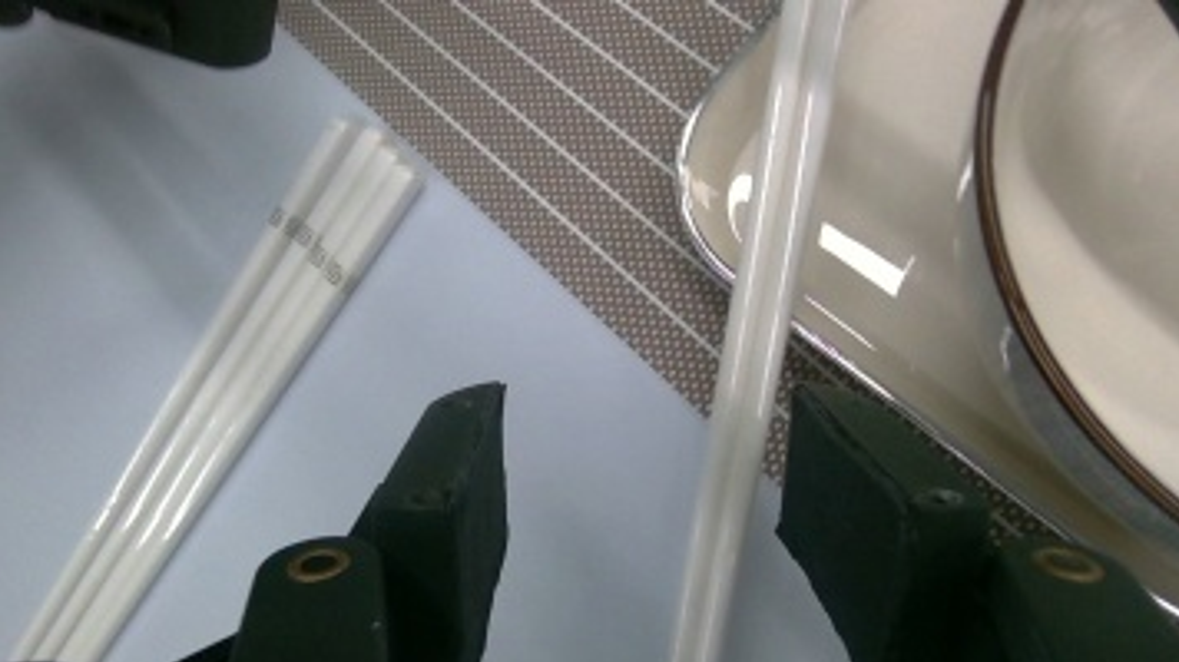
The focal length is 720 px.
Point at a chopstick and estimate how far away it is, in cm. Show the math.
Location: (750, 382)
Edges: (716, 392), (771, 401)
Apparent size = sqrt((771 - 716)^2 + (401 - 392)^2) = 56 px
True size ≈ 1.1 cm
Depth = focal length * true size / apparent size = 720 * 1.1 / 56 = 14.1 cm
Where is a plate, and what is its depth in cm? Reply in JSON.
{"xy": [866, 283], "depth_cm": 15.3}
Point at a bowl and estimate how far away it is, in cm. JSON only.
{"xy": [1147, 249], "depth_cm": 12.8}
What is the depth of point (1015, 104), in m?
0.115
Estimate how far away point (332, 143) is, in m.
0.197
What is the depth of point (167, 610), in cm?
20.0
